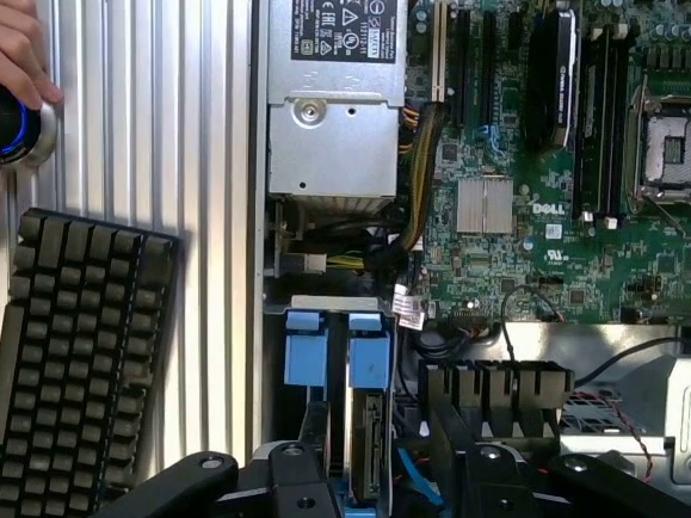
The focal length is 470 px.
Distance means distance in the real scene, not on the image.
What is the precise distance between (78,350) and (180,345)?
0.078 m

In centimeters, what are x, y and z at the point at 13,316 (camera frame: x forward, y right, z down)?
(36.6, -26.2, 4.6)

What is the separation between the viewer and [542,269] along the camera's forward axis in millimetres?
384

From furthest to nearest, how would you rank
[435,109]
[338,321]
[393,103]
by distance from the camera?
[435,109], [338,321], [393,103]

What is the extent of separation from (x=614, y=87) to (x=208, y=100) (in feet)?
1.081

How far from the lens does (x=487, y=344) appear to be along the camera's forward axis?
396 millimetres

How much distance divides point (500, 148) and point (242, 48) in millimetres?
229

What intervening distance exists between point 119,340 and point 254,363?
7.68 inches

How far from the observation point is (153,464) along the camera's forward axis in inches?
15.90

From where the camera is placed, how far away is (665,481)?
1.009 feet

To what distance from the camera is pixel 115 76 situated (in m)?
0.397

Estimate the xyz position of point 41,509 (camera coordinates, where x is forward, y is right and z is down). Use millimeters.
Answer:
(370, -247, 203)

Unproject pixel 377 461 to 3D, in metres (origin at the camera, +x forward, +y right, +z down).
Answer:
(0.253, 0.018, 0.111)

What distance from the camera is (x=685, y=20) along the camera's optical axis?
1.245 ft

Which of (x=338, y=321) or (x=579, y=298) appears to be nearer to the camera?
(x=338, y=321)

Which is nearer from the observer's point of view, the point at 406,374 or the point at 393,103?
the point at 393,103

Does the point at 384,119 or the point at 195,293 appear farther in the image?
the point at 195,293

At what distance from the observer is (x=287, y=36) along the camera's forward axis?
22.8 centimetres

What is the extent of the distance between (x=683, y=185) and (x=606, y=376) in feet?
0.552

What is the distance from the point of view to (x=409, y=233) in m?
0.308

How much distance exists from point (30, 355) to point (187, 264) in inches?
5.50

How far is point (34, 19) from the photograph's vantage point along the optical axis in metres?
0.368

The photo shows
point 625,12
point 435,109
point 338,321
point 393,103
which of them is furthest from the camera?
point 625,12
